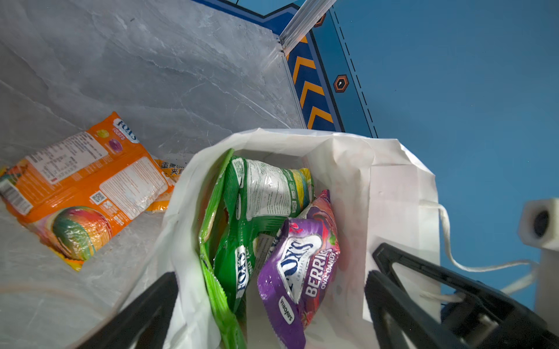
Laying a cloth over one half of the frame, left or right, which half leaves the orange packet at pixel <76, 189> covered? Left
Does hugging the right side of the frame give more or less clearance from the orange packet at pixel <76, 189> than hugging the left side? More
